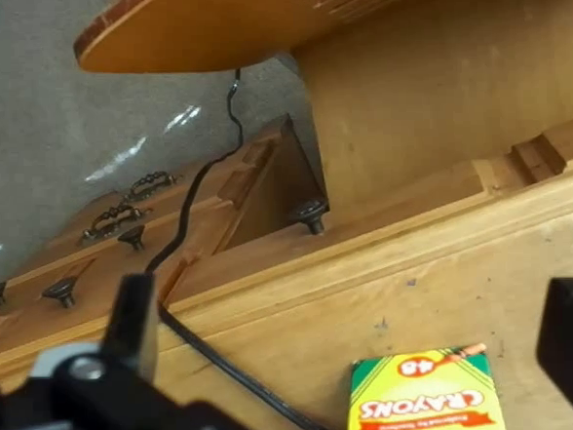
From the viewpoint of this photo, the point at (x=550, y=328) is 16 cm away.
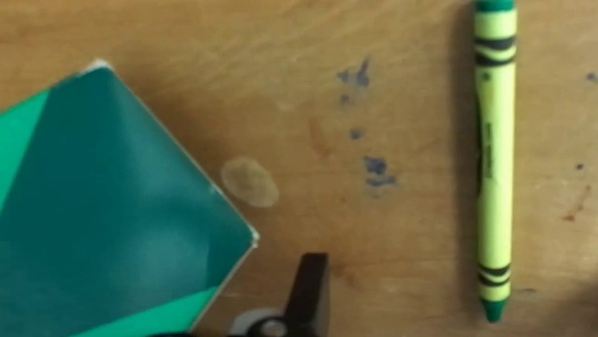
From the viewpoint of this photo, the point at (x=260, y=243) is 17 cm away.
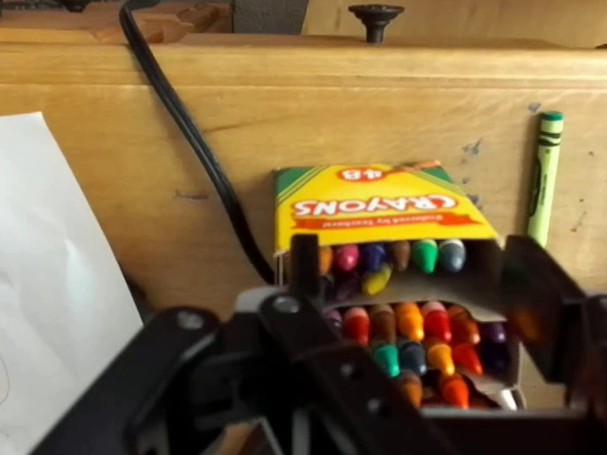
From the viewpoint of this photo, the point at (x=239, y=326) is 13 cm away.
